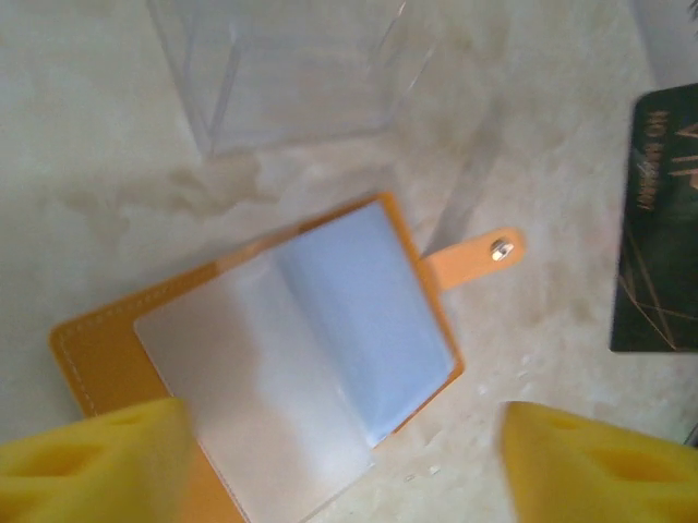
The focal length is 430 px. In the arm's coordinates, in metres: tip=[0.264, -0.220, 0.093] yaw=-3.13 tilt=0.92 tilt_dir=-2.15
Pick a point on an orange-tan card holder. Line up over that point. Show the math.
Orange-tan card holder: pixel (104, 338)
Spot straight below the gripper: (219, 405)
Error right in the image ~ -0.040 m
Error up in the image ~ 0.020 m
Image right, in the arm's axes = (cos(yaw), sin(yaw)) = (cos(-3.13), sin(-3.13)) = (-1.000, -0.012)
Image up, in the arm's axes = (-sin(yaw), cos(yaw)) = (0.012, -1.000)
Move = error right * image right + error up * image up = -0.040 * (-1.000, -0.012) + 0.020 * (0.012, -1.000) = (0.040, -0.020) m
New position = tip + move = (0.264, -0.220) + (0.040, -0.020) = (0.304, -0.240) m
Distance to move = sqrt(0.040**2 + (-0.020)**2) = 0.045 m
Lined up already (within 0.02 m)? 0.045 >= 0.02, so no
